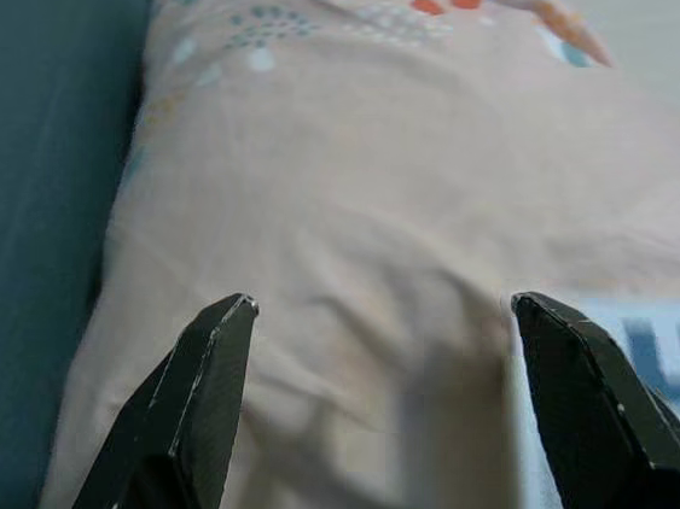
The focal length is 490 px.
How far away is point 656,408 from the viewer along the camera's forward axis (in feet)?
0.232

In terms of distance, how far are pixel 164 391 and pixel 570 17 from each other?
37.3cm

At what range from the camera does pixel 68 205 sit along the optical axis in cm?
33.7

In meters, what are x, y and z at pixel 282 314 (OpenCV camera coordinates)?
(-0.022, 0.023, 0.186)

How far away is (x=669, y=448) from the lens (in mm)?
65

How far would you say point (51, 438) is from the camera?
272 mm

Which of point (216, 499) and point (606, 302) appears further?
point (606, 302)

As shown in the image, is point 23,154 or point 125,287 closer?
point 125,287

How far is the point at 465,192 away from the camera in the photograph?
209 mm

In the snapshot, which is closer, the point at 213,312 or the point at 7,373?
the point at 213,312

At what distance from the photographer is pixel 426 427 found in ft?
0.607

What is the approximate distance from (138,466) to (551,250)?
172 mm

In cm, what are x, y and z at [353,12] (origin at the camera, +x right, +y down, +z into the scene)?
(0.9, -15.5, 31.4)

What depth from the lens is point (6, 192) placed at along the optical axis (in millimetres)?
270

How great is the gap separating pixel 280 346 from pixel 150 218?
9.9 cm

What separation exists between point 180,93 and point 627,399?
0.300 meters

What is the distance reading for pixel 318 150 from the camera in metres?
0.232

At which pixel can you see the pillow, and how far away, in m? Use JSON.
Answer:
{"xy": [383, 210], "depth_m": 0.204}
